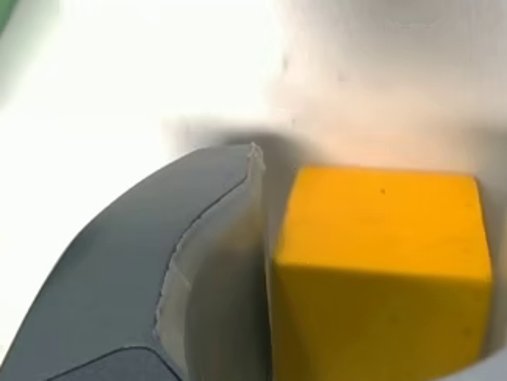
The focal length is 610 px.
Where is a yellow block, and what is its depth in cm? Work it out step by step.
Position in the image: (382, 273)
Opposite edges: (273, 279), (490, 279)
Size in the image = 490 - 273 = 217 px
Real size ~ 3.9 cm
Depth = focal length * real size / size in the image = 610 * 3.9 / 217 = 11.0 cm
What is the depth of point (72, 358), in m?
0.07
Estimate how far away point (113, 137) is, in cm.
15.4
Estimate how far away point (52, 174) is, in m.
0.17
